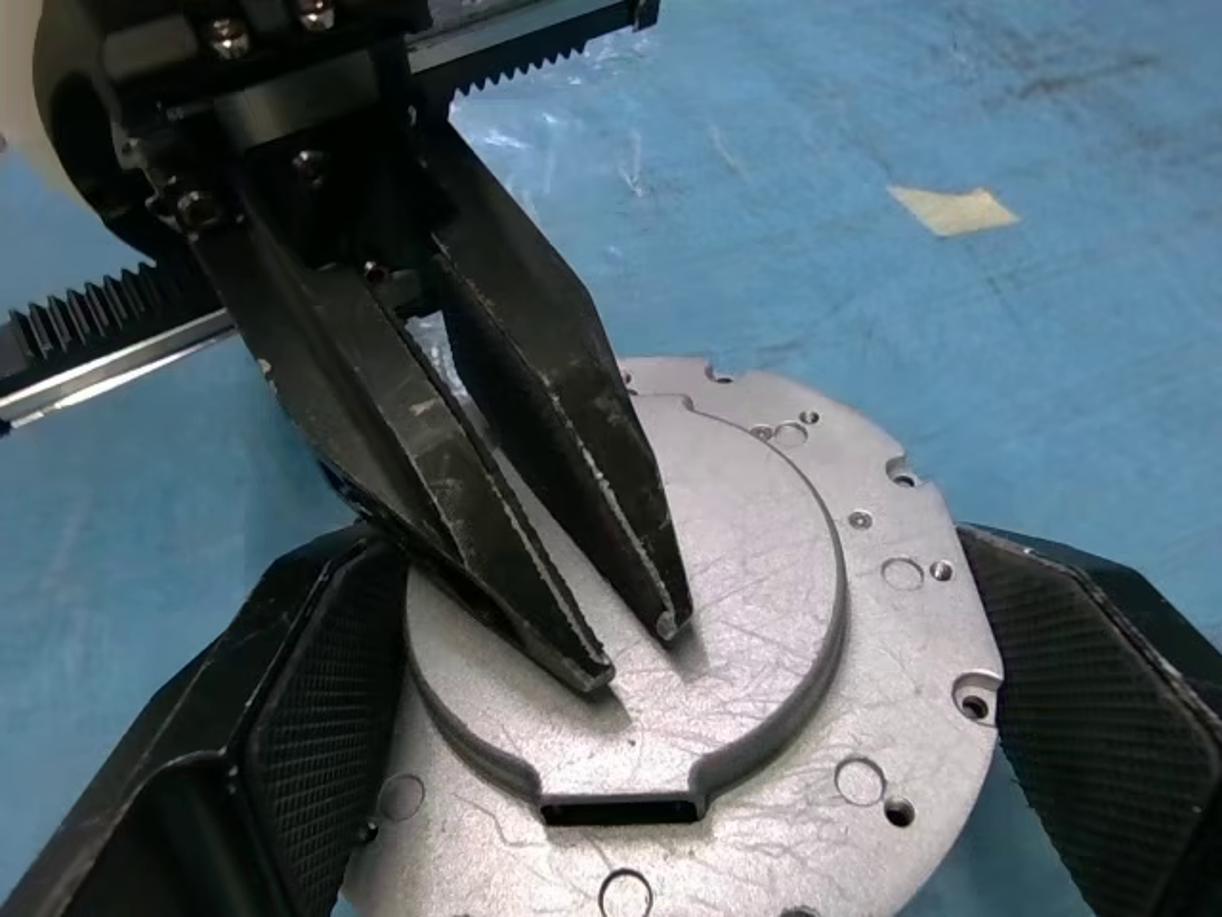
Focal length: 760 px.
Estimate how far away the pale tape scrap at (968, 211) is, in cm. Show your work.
Actual size ≈ 3.0 cm
Edge pixels: (905, 209), (1015, 214)
Apparent size = √((1015 − 905)² + (214 − 209)²) = 110 px
Depth = focal length × actual size ÷ apparent size = 760 × 3.0 ÷ 110 = 20.7 cm
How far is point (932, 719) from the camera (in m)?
0.08
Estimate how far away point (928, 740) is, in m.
0.08
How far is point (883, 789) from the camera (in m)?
0.07
